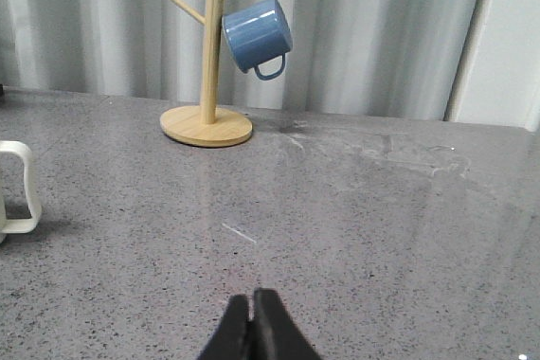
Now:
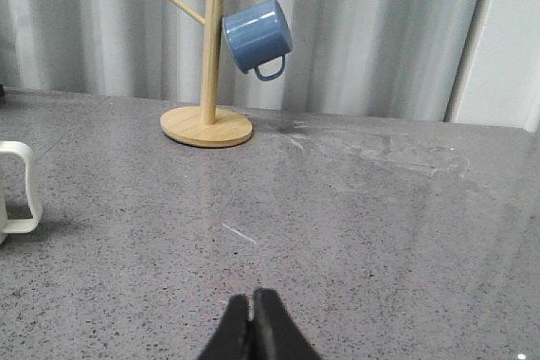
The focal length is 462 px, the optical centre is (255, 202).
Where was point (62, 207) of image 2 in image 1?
[61, 207]
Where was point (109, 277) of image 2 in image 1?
[108, 277]
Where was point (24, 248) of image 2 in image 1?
[23, 248]
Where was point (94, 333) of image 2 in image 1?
[93, 333]
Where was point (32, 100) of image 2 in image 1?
[31, 100]
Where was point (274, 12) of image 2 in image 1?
[274, 11]
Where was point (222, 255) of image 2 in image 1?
[221, 255]
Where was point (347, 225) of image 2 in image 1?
[347, 225]
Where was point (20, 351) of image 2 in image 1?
[19, 351]
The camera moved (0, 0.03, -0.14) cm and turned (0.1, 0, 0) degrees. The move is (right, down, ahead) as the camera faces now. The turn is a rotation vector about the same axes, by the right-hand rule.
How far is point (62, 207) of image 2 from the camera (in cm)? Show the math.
Same point in image 1: (61, 207)
Lens distortion: small
Corrected for the turn = (61, 207) rotated by (-0.1, 0, 0) degrees = (61, 208)
Disparity in x = 61 - 62 = -1 px, too small to triangulate
Estimated depth ≈ 42.9 cm
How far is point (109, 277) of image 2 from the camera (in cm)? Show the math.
Same point in image 1: (108, 277)
Lens distortion: small
Corrected for the turn = (108, 277) rotated by (-0.1, 0, 0) degrees = (108, 278)
Disparity in x = 108 - 109 = -1 px, too small to triangulate
Estimated depth ≈ 34.7 cm
